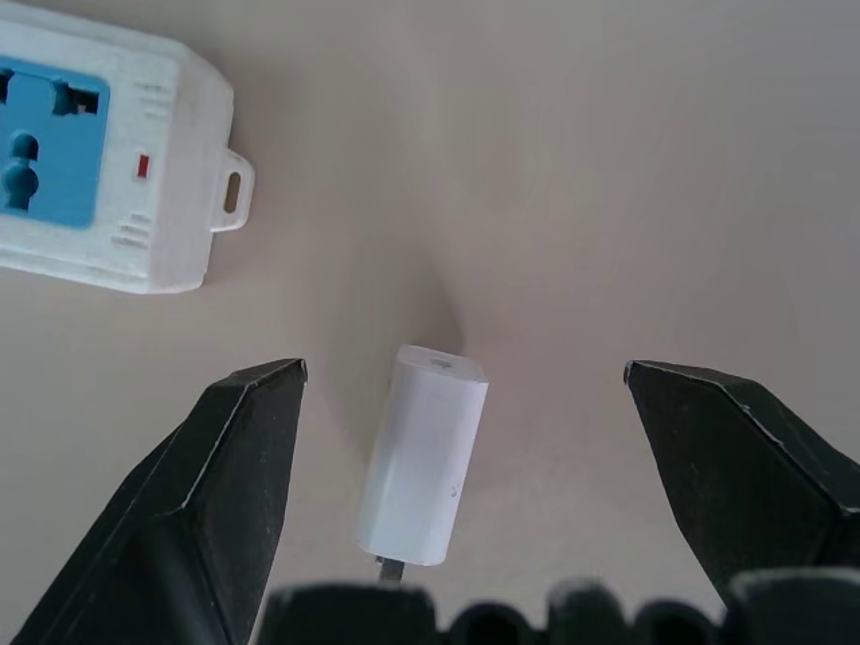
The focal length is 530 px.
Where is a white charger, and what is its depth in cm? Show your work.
Pixel: (422, 450)
Edges: (372, 454), (464, 477)
Span in pixels = √((464 - 372)² + (477 - 454)²) = 95 px
True span ≈ 2.5 cm
Depth = focal length · true span / span in pixels = 530 · 2.5 / 95 = 13.9 cm
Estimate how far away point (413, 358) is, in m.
0.15
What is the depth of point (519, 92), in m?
0.16
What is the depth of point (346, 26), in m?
0.16
